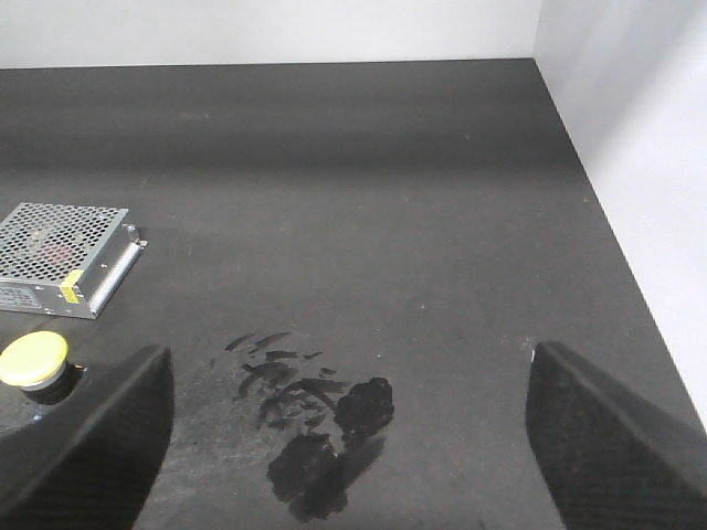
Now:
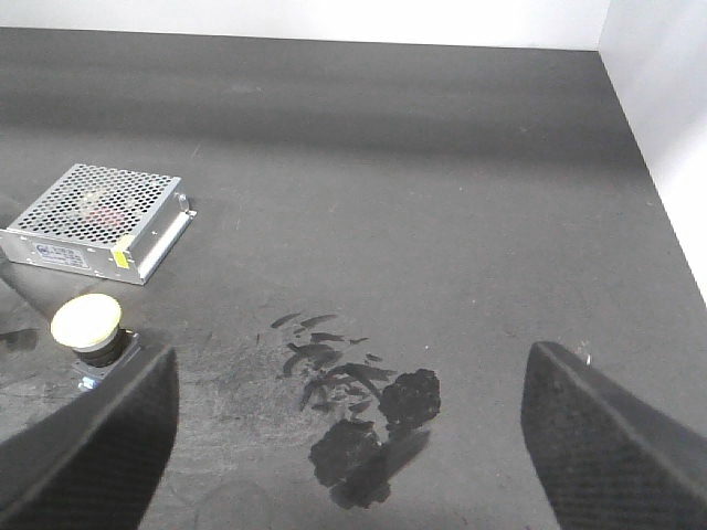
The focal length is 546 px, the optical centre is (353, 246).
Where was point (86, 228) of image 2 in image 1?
[34, 266]
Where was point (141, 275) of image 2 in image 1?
[93, 309]
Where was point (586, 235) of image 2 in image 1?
[527, 235]
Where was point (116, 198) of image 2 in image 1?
[63, 234]
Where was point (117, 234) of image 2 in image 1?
[65, 270]
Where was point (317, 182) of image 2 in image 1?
[267, 203]
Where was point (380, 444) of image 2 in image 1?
[336, 455]
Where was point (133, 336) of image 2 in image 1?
[83, 370]
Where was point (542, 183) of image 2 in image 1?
[485, 188]
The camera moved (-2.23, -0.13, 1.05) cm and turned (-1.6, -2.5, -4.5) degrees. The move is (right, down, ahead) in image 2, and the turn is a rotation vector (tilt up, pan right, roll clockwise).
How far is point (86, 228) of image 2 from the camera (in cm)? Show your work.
Match in image 1: (34, 266)
Lens distortion: small
Without the rotation = (34, 266) rotated by (1.6, 2.5, 4.5) degrees = (65, 227)
Shift in x = 65 - 86 = -21 px
Pixels from centre = 65 - 353 = -288 px
Depth = (focal length × move right - pixels from centre × move ahead) / shift = (546 × (-2.23) - (-288) × 1.05) / (-21) = (-1217.58 - (-302.4)) / (-21) = -915.18 / (-21) = 43.6 cm
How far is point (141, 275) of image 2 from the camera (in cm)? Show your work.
Match in image 1: (93, 309)
Lens distortion: small
Without the rotation = (93, 309) rotated by (1.6, 2.5, 4.5) degrees = (119, 273)
Shift in x = 119 - 141 = -22 px
Pixels from centre = 119 - 353 = -234 px
Depth = (focal length × move right - pixels from centre × move ahead) / shift = (546 × (-2.23) - (-234) × 1.05) / (-22) = (-1217.58 - (-245.7)) / (-22) = -971.88 / (-22) = 44.2 cm
